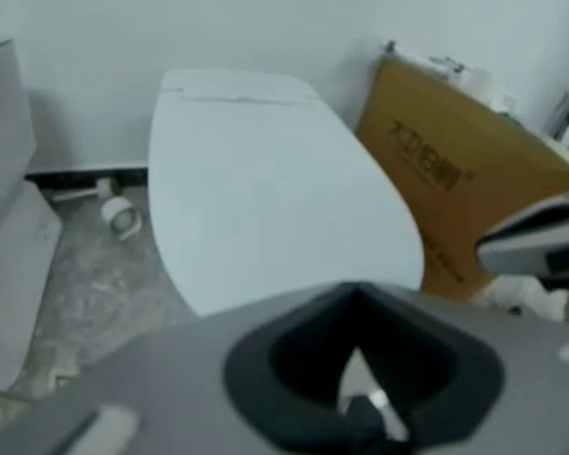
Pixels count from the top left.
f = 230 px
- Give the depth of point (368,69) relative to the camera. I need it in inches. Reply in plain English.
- The distance from the camera to point (368,69) is 28.6 in.
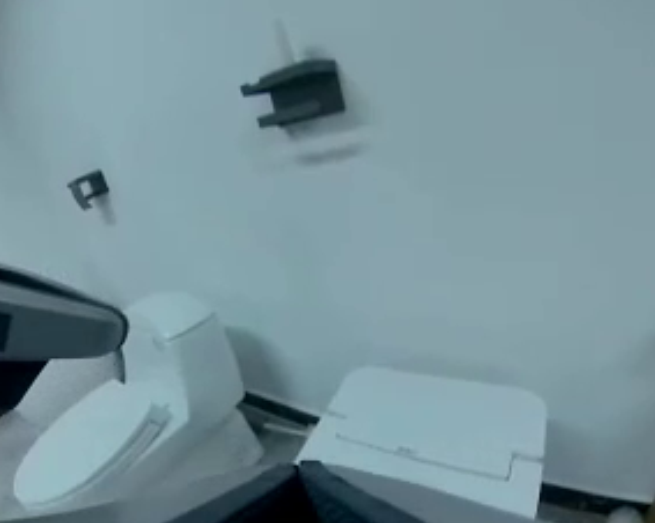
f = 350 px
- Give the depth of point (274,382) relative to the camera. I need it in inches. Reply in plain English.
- The distance from the camera to point (274,382) is 47.5 in.
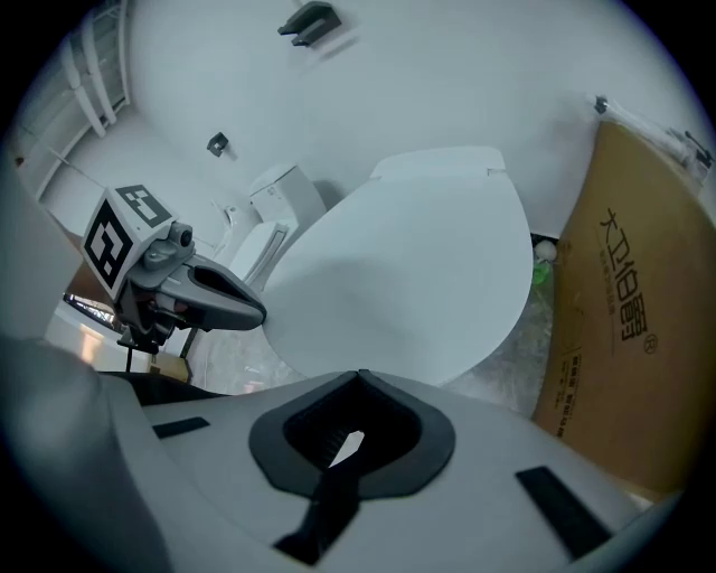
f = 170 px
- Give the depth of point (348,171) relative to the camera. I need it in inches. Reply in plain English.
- The distance from the camera to point (348,171) is 30.9 in.
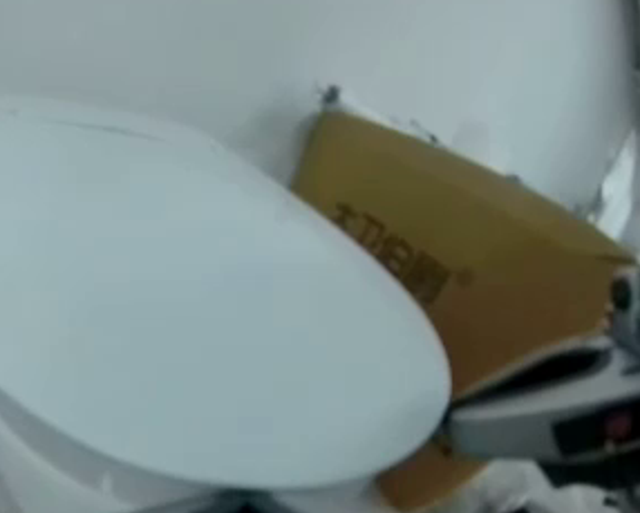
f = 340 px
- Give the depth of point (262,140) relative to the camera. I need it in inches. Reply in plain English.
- The distance from the camera to point (262,140) is 34.8 in.
